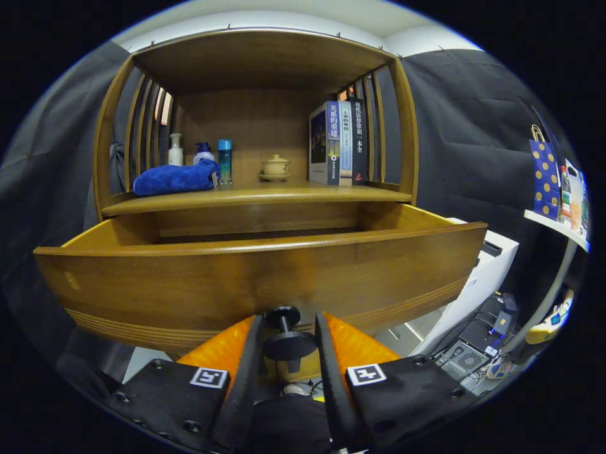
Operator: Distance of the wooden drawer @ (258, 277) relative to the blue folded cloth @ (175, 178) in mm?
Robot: ~341 millimetres
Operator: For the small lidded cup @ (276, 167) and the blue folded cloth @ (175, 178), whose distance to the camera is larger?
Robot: the small lidded cup
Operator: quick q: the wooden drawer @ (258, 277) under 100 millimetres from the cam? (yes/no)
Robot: no
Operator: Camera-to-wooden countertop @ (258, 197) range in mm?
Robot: ~291 millimetres
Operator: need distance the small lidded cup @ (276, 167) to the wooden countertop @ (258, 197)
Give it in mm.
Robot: ~289 millimetres
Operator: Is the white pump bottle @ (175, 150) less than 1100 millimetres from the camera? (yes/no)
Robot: yes
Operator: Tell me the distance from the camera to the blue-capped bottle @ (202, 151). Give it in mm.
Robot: ~514 millimetres
